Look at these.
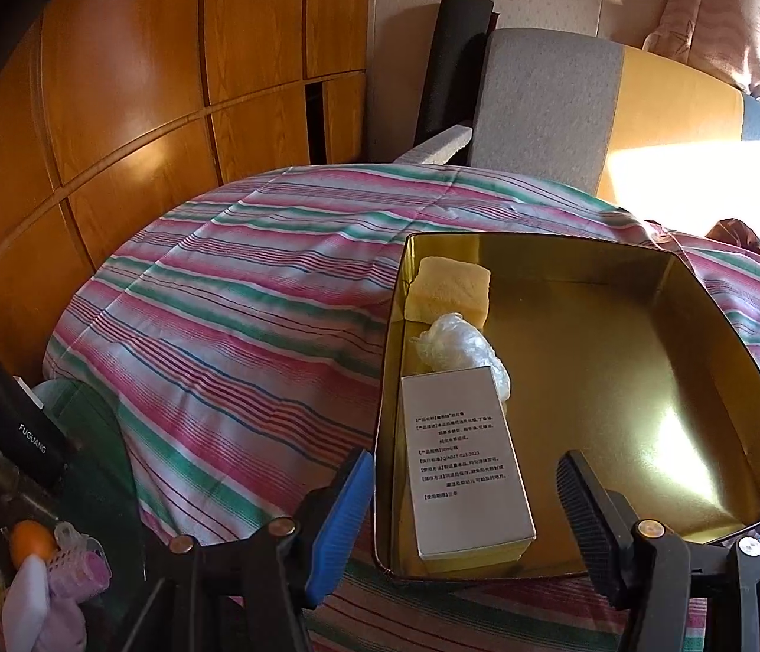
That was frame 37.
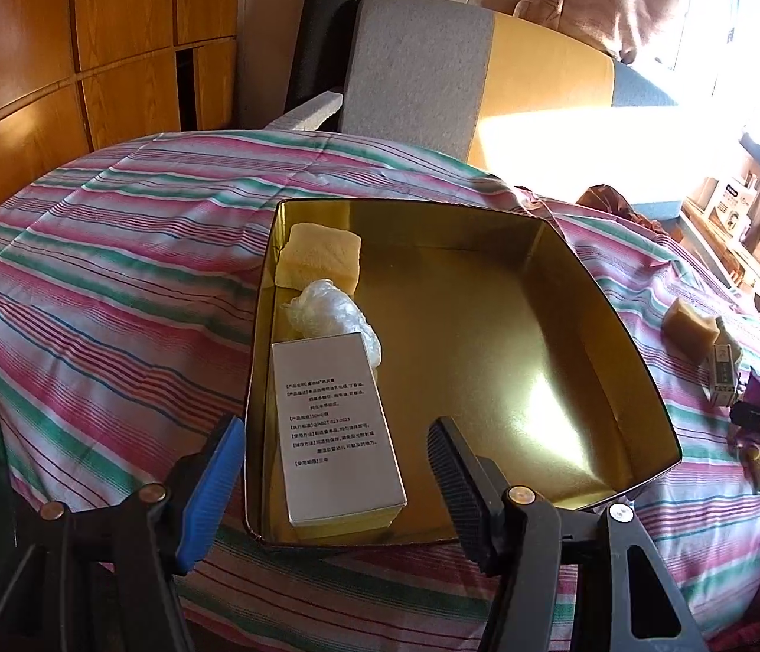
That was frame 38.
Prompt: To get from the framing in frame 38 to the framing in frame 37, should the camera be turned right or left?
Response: left

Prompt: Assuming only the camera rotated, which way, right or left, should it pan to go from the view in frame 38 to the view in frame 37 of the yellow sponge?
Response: left

